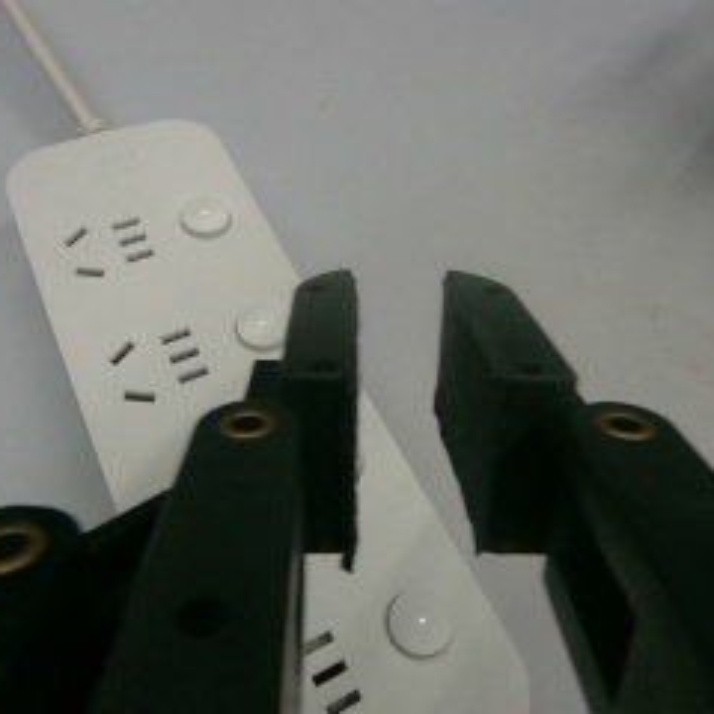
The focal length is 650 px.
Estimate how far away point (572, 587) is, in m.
0.08
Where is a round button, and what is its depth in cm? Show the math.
Pixel: (417, 617)
Edges: (420, 590), (420, 658)
Apparent span = 658 − 590 = 68 px
Physical span ≈ 1.4 cm
Depth = focal length × physical span / apparent span = 650 × 1.4 / 68 = 13.4 cm
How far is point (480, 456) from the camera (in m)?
0.09
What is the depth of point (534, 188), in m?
0.26
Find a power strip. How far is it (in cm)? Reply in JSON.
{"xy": [159, 263], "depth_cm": 18.5}
